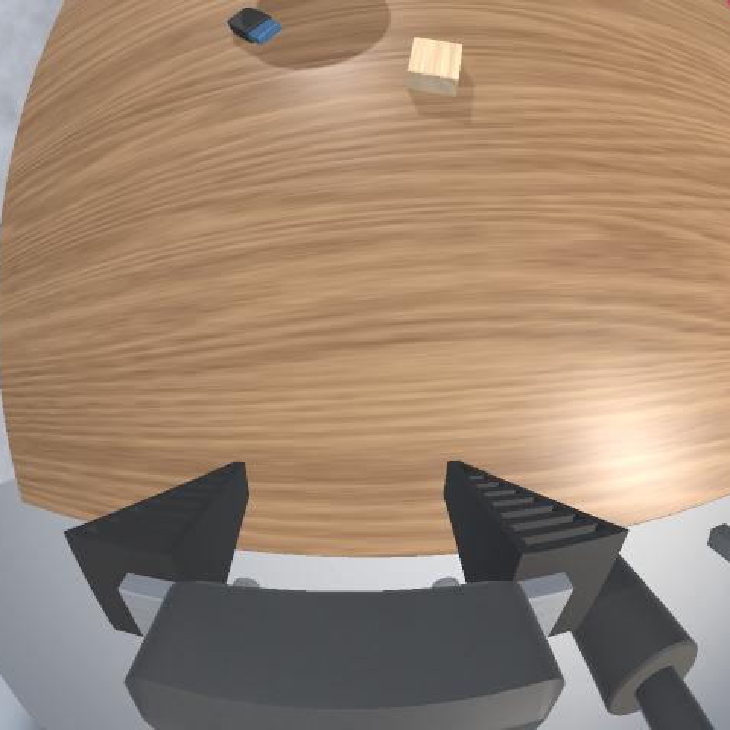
To aim the arm at the point at (241, 149), jog it 61 millimeters to the left and 140 millimeters up.
The move that takes the tool tip to the point at (323, 119), in its own frame, is 13 millimeters to the left, 154 millimeters up and 102 millimeters forward.
For the jaws to reach the plug near (253, 26), they need to travel 59 millimeters to the left, 236 millimeters up and 112 millimeters forward.
Aiming the tool tip at the block near (434, 66) without moving forward requires 46 millimeters to the right and 181 millimeters up.
Relative to the jaws, the side-to-side position of the point at (76, 294) is 187 millimeters to the left.
